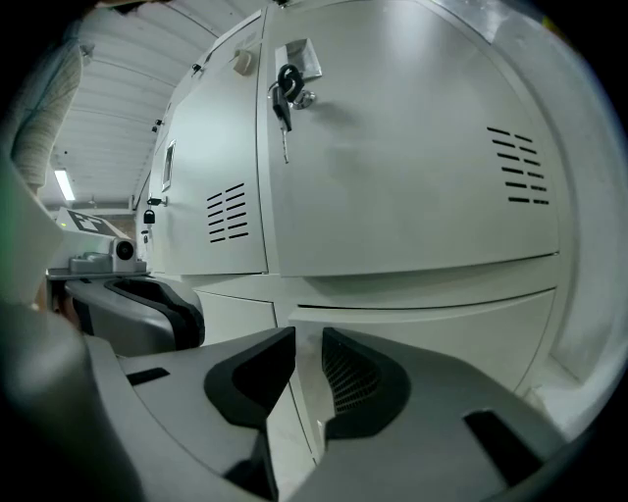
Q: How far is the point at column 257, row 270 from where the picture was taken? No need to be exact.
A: 14 centimeters.
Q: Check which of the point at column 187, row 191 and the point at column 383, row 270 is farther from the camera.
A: The point at column 187, row 191.
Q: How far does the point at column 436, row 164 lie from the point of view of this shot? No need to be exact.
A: 6 centimeters.
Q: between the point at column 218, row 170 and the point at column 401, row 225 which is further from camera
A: The point at column 218, row 170.
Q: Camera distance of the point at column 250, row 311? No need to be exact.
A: 15 centimeters.
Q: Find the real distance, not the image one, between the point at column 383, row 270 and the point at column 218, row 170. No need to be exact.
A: 20 centimeters.
